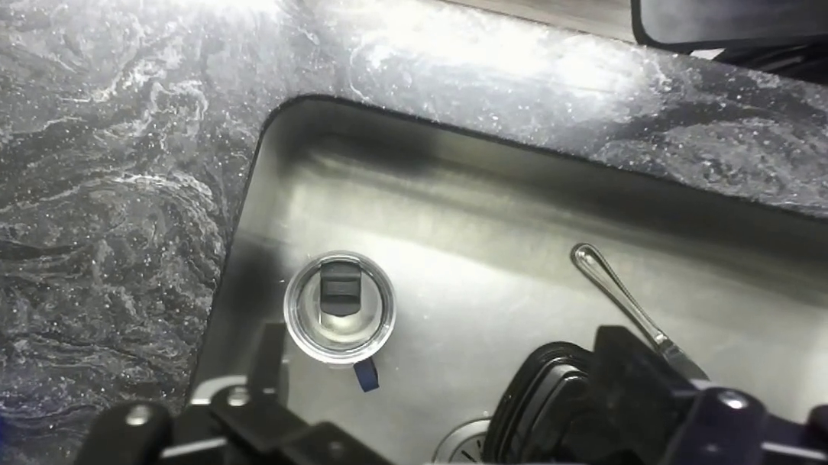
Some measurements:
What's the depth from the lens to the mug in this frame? About 436 millimetres.
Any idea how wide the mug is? About 88 millimetres.
